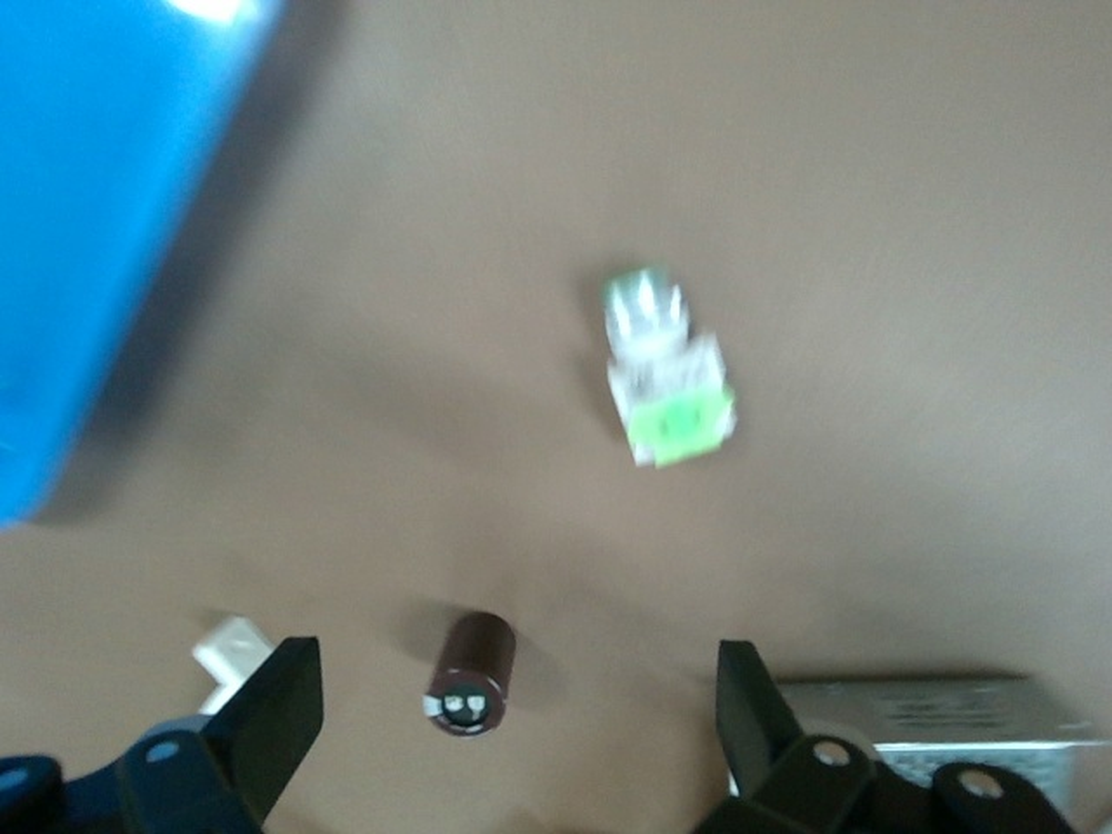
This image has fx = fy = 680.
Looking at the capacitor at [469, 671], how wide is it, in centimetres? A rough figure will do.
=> Somewhere near 3 cm.
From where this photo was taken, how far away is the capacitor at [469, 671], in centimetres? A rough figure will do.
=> Roughly 24 cm.
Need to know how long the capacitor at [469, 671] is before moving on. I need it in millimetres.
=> close to 48 mm
